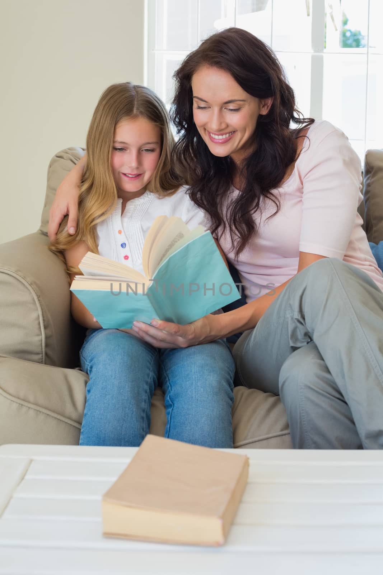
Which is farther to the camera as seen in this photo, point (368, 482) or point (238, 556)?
point (368, 482)

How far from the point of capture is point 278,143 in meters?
1.33

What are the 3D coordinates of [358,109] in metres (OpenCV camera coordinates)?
(0.93, -0.99, 3.05)

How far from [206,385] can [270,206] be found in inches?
21.0

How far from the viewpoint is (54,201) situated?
4.75 feet

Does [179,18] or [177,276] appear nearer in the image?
[177,276]

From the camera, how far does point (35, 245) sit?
4.45ft

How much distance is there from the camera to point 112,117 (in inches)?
54.2

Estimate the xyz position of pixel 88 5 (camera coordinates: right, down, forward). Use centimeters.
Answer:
(-53, -143, 279)

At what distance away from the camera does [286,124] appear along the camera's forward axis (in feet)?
4.43

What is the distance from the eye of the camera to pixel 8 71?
287 centimetres

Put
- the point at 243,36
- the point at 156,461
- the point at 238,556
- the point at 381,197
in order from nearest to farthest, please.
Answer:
the point at 238,556
the point at 156,461
the point at 243,36
the point at 381,197

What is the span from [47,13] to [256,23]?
109 cm

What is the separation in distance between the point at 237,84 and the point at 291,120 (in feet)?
0.68

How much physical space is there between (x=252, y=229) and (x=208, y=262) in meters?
0.39

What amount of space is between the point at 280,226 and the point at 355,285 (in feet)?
1.35

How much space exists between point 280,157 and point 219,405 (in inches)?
25.5

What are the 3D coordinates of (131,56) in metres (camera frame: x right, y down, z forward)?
(-0.31, -1.19, 2.84)

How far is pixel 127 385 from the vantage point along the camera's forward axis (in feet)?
3.35

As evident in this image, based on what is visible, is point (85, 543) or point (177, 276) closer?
point (85, 543)

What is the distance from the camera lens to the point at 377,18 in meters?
2.96

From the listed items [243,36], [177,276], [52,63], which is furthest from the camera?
[52,63]

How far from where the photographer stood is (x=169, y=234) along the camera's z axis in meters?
1.00
